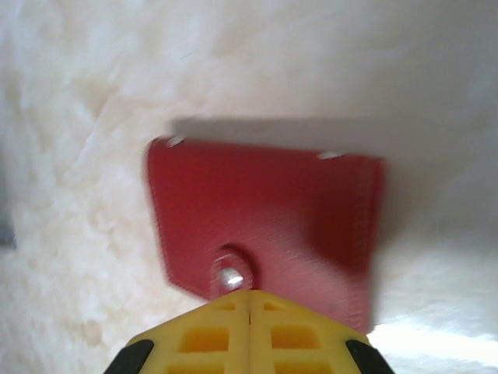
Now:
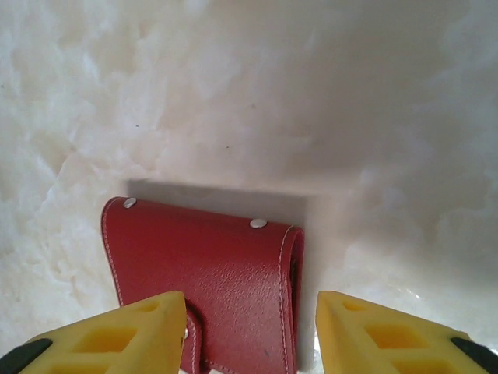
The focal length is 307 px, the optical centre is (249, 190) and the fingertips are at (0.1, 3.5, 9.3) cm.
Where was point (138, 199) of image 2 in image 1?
[183, 138]
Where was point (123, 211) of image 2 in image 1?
[166, 152]
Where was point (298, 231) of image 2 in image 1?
[380, 163]
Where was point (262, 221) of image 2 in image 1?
[335, 154]
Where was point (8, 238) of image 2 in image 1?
[45, 191]
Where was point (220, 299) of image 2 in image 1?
[281, 243]
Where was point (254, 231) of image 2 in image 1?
[324, 165]
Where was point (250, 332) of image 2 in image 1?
[313, 279]
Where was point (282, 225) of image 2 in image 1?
[359, 157]
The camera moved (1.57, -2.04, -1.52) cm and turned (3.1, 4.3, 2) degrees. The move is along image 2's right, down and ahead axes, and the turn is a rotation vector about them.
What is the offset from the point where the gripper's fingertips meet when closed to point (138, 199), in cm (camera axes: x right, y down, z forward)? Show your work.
Match in image 1: (183, 138)
Lens distortion: small
Corrected for the turn = (183, 138) rotated by (-3.1, -4.3, -2) degrees = (158, 157)
Parallax in y = 157 - 199 = -42 px
Pixels from centre = 157 - 190 = -33 px
Depth = (focal length * move down - pixels from centre * move ahead) / parallax = (307 * (-2.04) - (-33) * (-1.52)) / (-42) = (-626.28 - 50.16) / (-42) = -676.44 / (-42) = 16.1 cm
Right of the camera = (x - centre x) * depth / focal length = (138 - 249) * 16.1 / 307 = -5.8 cm
Down from the camera = (y - centre y) * depth / focal length = (199 - 190) * 16.1 / 307 = 0.5 cm
Offset = (right, down, depth) - fingertips = (-5.8, 0.5, 16.1) - (0.1, 3.5, 9.3) = (-5.9, -3.0, 6.8) cm
Between the fingers? no
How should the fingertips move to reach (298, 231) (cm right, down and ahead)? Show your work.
Match in image 1: (380, 163)
Lens distortion: small
Corrected for the turn = (380, 163) rotated by (-3.1, -4.3, -2) degrees = (352, 176)
Parallax in y = 176 - 231 = -55 px
Pixels from centre = 176 - 190 = -14 px
Depth = (focal length * move down - pixels from centre * move ahead) / parallax = (307 * (-2.04) - (-14) * (-1.52)) / (-55) = (-626.28 - 21.28) / (-55) = -647.56 / (-55) = 11.8 cm
Right of the camera = (x - centre x) * depth / focal length = (298 - 249) * 11.8 / 307 = 1.9 cm
Down from the camera = (y - centre y) * depth / focal length = (231 - 190) * 11.8 / 307 = 1.6 cm
Offset = (right, down, depth) - fingertips = (1.9, 1.6, 11.8) - (0.1, 3.5, 9.3) = (1.8, -1.9, 2.5) cm
Between the fingers? no
